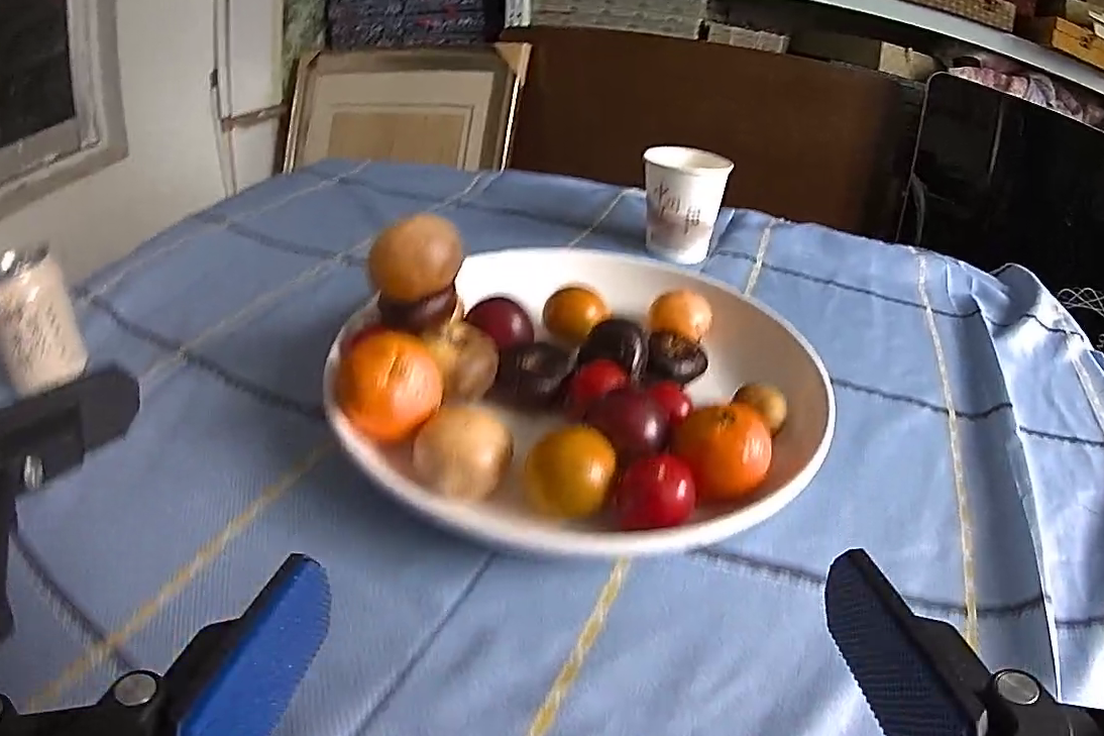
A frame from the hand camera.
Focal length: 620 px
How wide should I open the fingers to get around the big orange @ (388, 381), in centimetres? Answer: 4.5 cm
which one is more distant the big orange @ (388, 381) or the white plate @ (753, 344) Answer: The white plate is more distant.
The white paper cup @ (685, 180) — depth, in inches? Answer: Its depth is about 18.4 in.
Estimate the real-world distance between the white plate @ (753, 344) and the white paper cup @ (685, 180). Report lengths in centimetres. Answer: approx 17.4 cm
